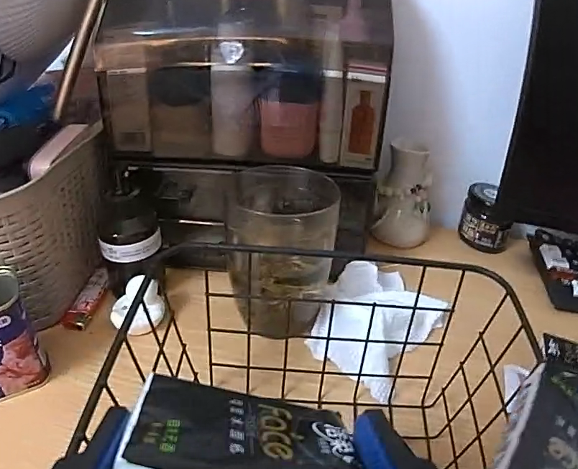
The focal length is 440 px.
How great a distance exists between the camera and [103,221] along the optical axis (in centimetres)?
35.4

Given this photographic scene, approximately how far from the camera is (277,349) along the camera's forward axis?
343mm

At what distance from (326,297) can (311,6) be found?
0.796 ft

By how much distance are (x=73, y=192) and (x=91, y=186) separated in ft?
0.100

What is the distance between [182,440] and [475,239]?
0.470 meters

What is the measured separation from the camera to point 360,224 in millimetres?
396

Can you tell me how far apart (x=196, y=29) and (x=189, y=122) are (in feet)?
0.264

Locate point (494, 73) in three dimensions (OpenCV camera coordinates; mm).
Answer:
(235, -189, 441)

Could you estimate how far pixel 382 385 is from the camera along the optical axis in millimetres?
311

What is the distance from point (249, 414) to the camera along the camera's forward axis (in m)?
0.109

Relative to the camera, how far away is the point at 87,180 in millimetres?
358

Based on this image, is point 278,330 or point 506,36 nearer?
point 278,330

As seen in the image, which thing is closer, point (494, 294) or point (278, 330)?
point (278, 330)

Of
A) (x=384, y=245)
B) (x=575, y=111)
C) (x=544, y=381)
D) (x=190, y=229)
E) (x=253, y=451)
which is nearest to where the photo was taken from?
(x=253, y=451)

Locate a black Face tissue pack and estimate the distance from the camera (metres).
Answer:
[247,458], 0.091 metres

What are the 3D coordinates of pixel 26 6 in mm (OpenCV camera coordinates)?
(-207, -200, 284)

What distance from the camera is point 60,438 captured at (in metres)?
0.253

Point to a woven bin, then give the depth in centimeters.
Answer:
[10,235], 28.0 centimeters

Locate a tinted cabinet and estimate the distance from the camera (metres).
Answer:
[247,49], 0.321 metres

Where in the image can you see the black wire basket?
(333,261)

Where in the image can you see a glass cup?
(284, 224)

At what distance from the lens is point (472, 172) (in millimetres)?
505
